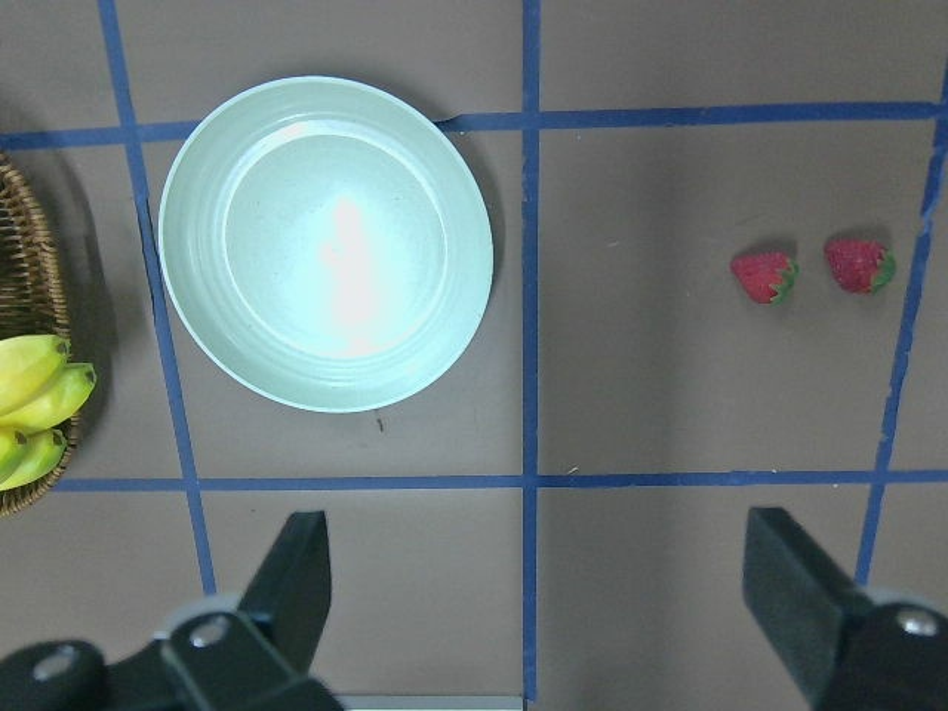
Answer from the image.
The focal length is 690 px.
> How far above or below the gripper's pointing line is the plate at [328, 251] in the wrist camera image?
Up 0.045 m.
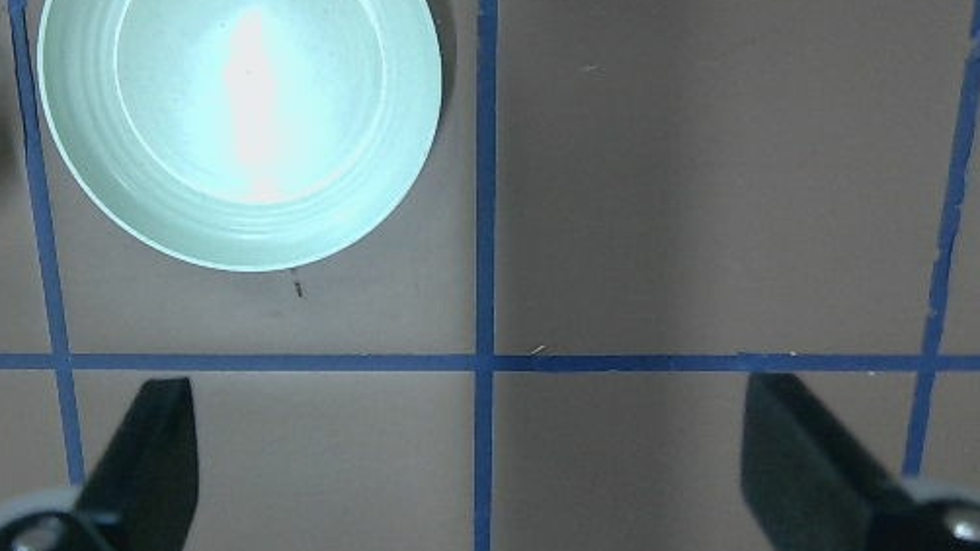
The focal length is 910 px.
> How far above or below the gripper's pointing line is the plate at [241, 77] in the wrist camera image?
Up 0.023 m.
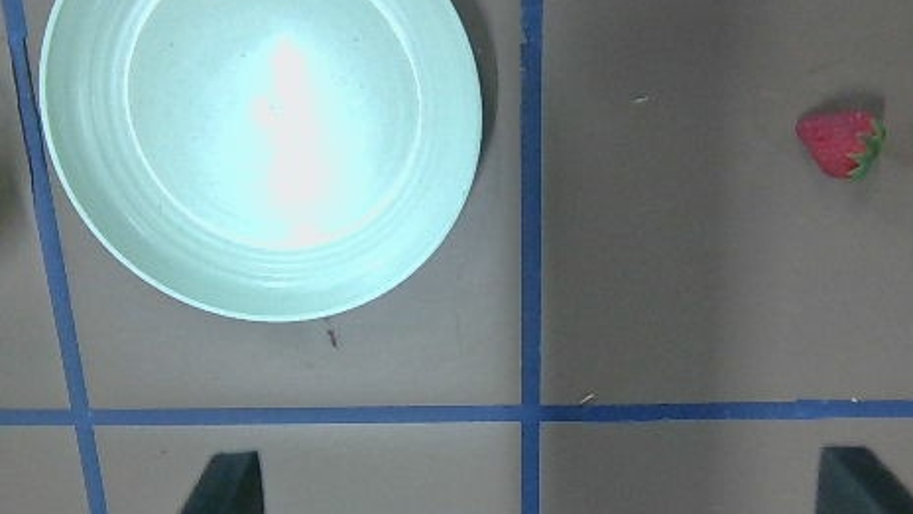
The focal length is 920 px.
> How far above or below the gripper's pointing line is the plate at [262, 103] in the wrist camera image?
Up 0.047 m.
